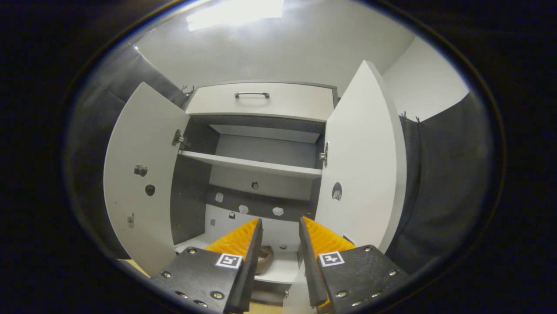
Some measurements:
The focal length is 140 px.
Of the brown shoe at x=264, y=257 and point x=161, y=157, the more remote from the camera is the brown shoe at x=264, y=257.
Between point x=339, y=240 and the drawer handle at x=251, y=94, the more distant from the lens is the drawer handle at x=251, y=94.
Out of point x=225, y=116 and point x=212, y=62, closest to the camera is point x=225, y=116.
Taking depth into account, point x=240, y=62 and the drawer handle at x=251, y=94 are 129.2 centimetres apart.
